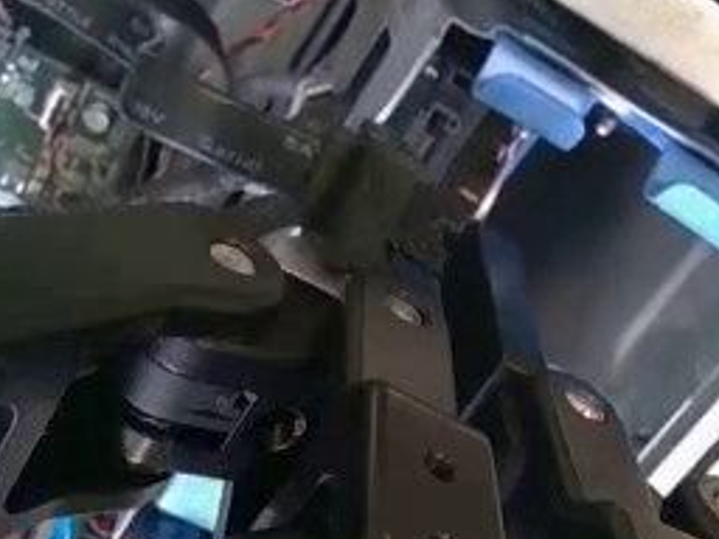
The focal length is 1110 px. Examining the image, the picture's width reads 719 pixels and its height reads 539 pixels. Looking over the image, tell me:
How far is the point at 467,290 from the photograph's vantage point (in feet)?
0.484

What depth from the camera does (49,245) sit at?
0.328 feet

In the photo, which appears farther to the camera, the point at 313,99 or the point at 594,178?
the point at 594,178

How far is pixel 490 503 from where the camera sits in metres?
0.093

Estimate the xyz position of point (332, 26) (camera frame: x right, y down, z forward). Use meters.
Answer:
(-0.006, -0.051, 0.238)

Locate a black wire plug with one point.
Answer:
(383, 195)

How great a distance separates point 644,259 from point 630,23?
8.8cm

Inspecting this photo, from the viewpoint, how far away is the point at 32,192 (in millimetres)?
310

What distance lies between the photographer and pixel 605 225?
24.1 cm

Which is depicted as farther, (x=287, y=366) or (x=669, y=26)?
(x=669, y=26)

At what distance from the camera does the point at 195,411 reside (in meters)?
0.112

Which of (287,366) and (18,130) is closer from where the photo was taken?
(287,366)

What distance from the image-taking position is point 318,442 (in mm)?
104

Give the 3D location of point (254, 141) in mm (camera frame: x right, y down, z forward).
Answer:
(-14, -17, 150)

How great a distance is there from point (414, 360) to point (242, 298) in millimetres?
19

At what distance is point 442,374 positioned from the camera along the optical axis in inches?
4.61

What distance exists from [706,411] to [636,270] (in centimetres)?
5.1

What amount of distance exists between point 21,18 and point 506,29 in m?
0.170
